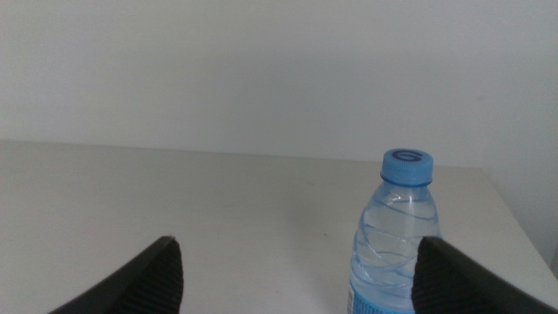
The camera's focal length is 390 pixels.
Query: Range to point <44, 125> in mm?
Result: 718 mm.
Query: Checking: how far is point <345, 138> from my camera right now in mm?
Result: 635 mm.
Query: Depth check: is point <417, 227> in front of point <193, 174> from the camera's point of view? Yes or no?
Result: Yes.
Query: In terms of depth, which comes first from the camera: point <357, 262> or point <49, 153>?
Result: Point <357, 262>.
